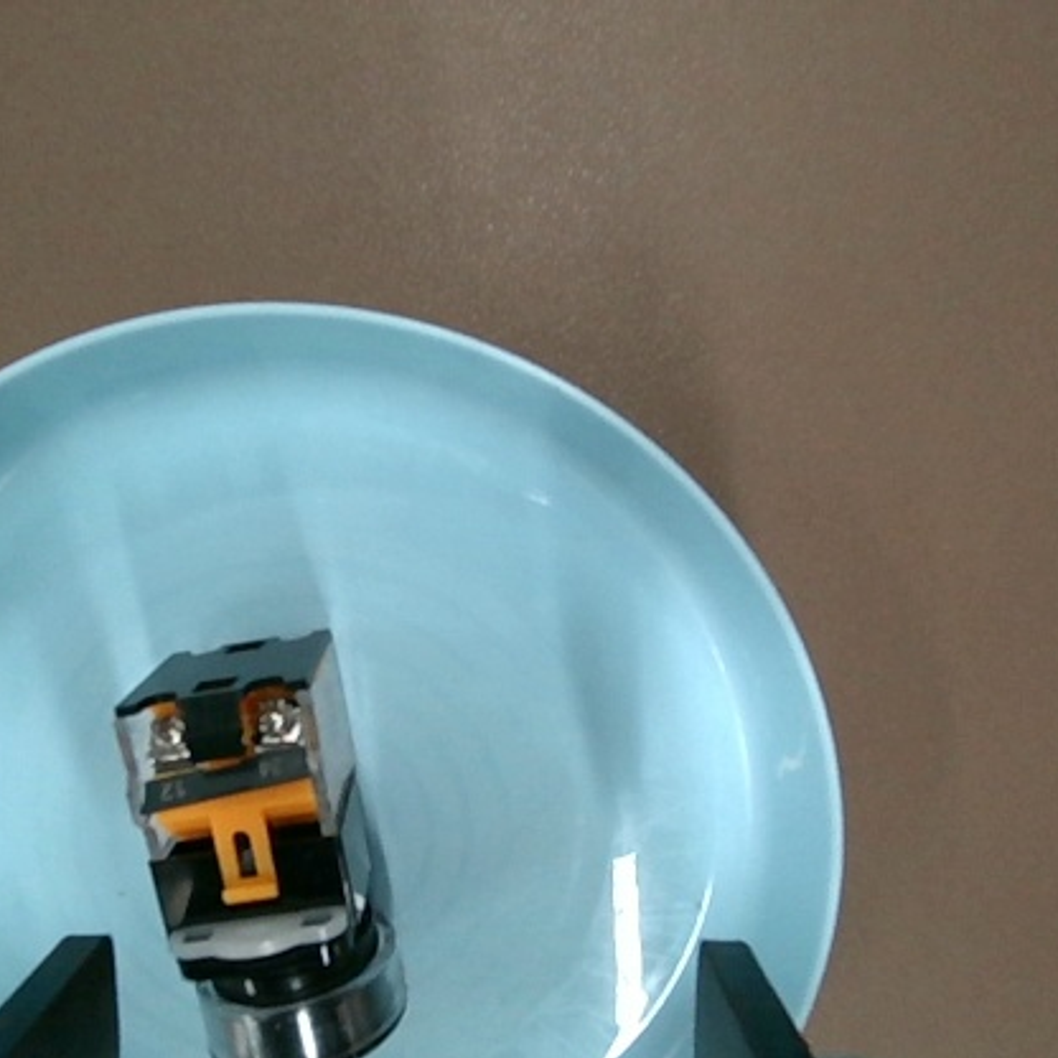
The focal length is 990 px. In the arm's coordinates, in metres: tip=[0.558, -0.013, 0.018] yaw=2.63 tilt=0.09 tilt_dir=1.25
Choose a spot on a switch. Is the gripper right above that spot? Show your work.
Switch: pixel (253, 853)
Going straight down, the gripper lands at: (408, 972)
Gap right in the image ≈ -0.022 m
Gap up in the image ≈ 0.029 m
Image right, in the arm's axes = (cos(yaw), sin(yaw)) = (cos(2.63), sin(2.63)) = (-0.872, 0.490)
Image up, in the arm's axes = (-sin(yaw), cos(yaw)) = (-0.490, -0.872)
Move = gap right × image right + gap up × image up = -0.022 × (-0.872, 0.490) + 0.029 × (-0.490, -0.872) = (0.005, -0.036) m
Target = tip + move = (0.558, -0.013) + (0.005, -0.036) = (0.563, -0.049) m
Length of the move = √(0.005² + (-0.036)²) = 0.036 m
Lined up (within 0.02 m)? 0.036 ≥ 0.02, so no
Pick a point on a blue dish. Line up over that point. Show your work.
Blue dish: pixel (535, 560)
Going straight down, the gripper lands at: (408, 972)
Gap right in the image ≈ 0.024 m
Gap up in the image ≈ 0.070 m
Image right, in the arm's axes = (cos(yaw), sin(yaw)) = (cos(2.63), sin(2.63)) = (-0.872, 0.490)
Image up, in the arm's axes = (-sin(yaw), cos(yaw)) = (-0.490, -0.872)
Move = gap right × image right + gap up × image up = 0.024 × (-0.872, 0.490) + 0.070 × (-0.490, -0.872) = (-0.055, -0.049) m
Target = tip + move = (0.558, -0.013) + (-0.055, -0.049) = (0.503, -0.062) m
Length of the move = √((-0.055)² + (-0.049)²) = 0.074 m
Lined up before the move (within 0.02 m)? 0.074 ≥ 0.02, so no
